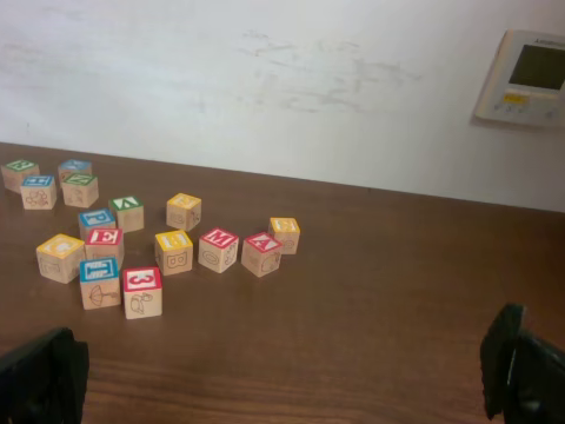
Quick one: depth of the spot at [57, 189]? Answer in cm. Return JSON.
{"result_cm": 48.8}
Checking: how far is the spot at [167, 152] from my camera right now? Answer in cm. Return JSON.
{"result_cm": 60.8}
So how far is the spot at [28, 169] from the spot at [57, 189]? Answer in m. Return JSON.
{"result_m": 0.043}
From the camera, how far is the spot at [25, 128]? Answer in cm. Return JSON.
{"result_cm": 57.7}
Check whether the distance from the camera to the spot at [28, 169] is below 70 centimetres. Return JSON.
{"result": true}
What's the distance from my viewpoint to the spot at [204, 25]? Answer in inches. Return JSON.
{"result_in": 20.4}
